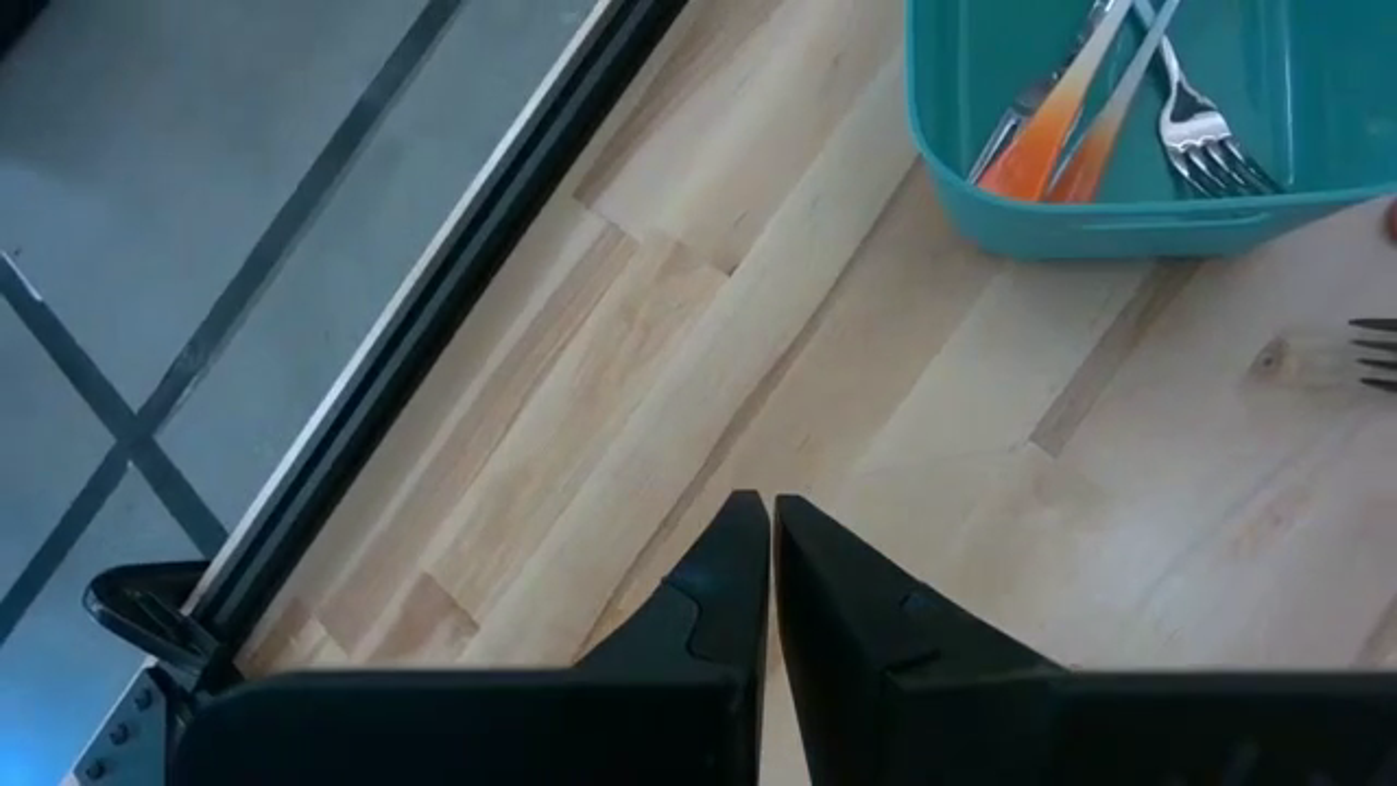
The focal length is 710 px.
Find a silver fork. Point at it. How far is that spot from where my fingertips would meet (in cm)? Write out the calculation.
Where the fingertips would meet: at (769, 524), depth ≈ 11.0 cm
Silver fork: at (1210, 162), depth ≈ 24.8 cm
Forward = object depth − fingertip depth = 24.8 − 11.0 = 13.8 cm
Right of the fingertips ≈ 16.9 cm
Down from the fingertips ≈ -10.3 cm
Total distance = √(forward² + right² + down²) = √(13.8² + 16.9² + (-10.3)²) = 24.1 cm
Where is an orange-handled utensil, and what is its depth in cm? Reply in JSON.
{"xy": [1079, 182], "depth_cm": 25.2}
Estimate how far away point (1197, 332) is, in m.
0.25
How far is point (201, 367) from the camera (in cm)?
151.1
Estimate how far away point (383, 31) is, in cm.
151.5
